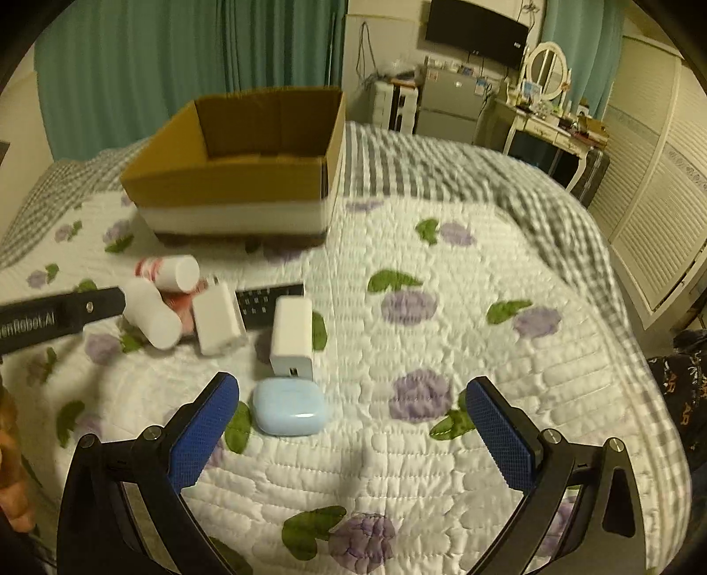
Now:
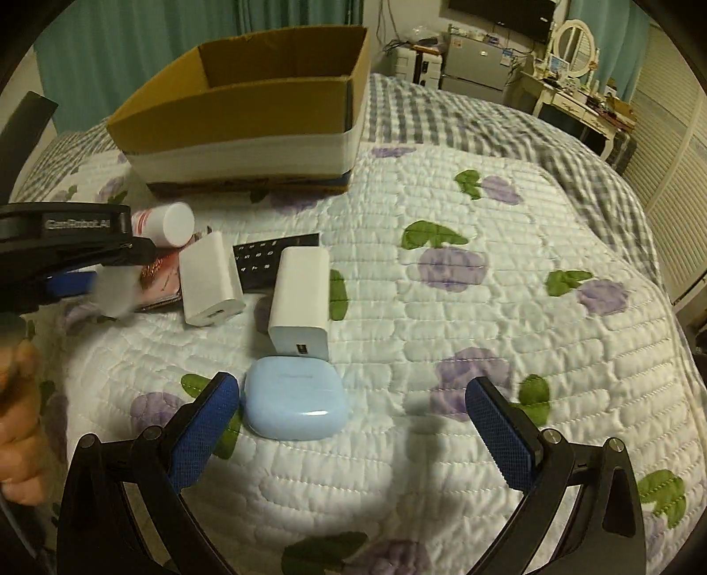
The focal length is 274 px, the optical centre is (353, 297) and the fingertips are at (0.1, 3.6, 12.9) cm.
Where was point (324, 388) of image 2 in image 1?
[311, 399]
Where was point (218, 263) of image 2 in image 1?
[226, 308]
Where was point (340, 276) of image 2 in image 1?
[320, 317]
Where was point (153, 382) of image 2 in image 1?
[180, 400]
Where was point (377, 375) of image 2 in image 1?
[349, 391]
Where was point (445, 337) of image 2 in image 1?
[400, 361]
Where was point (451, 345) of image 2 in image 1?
[405, 367]
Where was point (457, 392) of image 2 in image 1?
[409, 402]
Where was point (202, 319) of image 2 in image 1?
[214, 351]
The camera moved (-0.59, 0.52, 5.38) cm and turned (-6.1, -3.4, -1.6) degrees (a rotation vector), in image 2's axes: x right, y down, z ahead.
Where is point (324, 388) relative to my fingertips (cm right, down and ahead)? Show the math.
In image 1: (311, 399)
Lens distortion: too large to triangulate
Depth ≈ 12.1 cm
Right of the camera ≈ -1.4 cm
Down from the camera ≈ 4.2 cm
From the fingertips = (right, down, depth) - fingertips = (-1.4, 4.2, 12.1) - (0.1, 3.6, 12.9) = (-1.5, 0.6, -0.8) cm
Between the fingers? yes
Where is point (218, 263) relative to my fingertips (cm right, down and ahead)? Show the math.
In image 1: (226, 308)
Lens distortion: small
Corrected for the turn = (226, 308) rotated by (6.1, 3.4, 1.6) degrees = (245, 276)
Shift in x = 245 - 218 = 27 px
Pixels from centre = 245 - 353 = -108 px
Depth = (focal length * move right - pixels from centre * move ahead) / shift = (274 * (-0.59) - (-108) * 5.38) / 27 = (-161.66 - (-581.04)) / 27 = 419.38 / 27 = 15.5 cm
Right of the camera ≈ -8.5 cm
Down from the camera ≈ -2.1 cm
From the fingertips = (right, down, depth) - fingertips = (-8.5, -2.1, 15.5) - (0.1, 3.6, 12.9) = (-8.6, -5.7, 2.6) cm
Between the fingers? no
